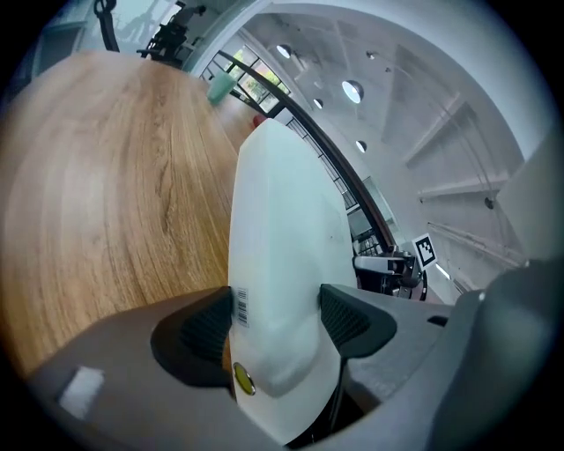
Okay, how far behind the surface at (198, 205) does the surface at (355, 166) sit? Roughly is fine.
511 centimeters
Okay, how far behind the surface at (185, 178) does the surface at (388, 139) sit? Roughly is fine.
364 centimeters
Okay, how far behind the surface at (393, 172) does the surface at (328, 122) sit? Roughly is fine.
94 centimeters
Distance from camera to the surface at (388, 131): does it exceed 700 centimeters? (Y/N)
N
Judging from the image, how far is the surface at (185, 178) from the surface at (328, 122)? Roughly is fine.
742 centimeters
